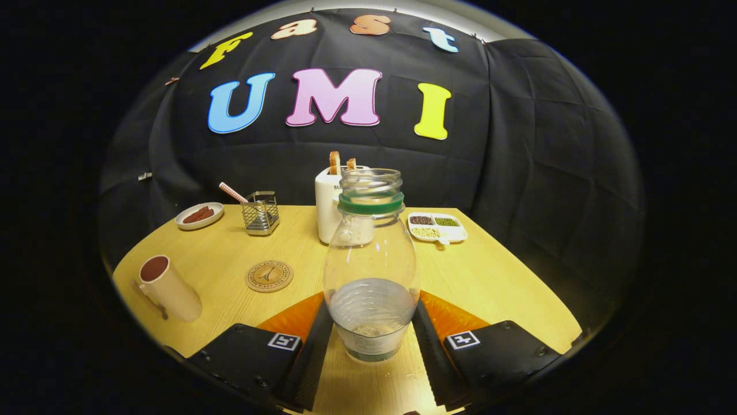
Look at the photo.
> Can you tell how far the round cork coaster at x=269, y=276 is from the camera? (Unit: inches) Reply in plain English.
Relative to the camera, the round cork coaster at x=269, y=276 sits at a depth of 10.2 in.
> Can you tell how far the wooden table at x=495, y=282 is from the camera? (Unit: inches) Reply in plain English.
Relative to the camera, the wooden table at x=495, y=282 sits at a depth of 11.3 in.
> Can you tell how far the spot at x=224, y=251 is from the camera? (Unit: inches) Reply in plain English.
Relative to the camera, the spot at x=224, y=251 sits at a depth of 12.5 in.
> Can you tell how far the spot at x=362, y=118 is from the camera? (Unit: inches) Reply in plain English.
Relative to the camera, the spot at x=362, y=118 sits at a depth of 24.7 in.
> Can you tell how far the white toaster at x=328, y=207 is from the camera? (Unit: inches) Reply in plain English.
Relative to the camera, the white toaster at x=328, y=207 sits at a depth of 14.2 in.
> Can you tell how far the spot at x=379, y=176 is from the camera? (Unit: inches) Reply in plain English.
Relative to the camera, the spot at x=379, y=176 sits at a depth of 3.4 in.
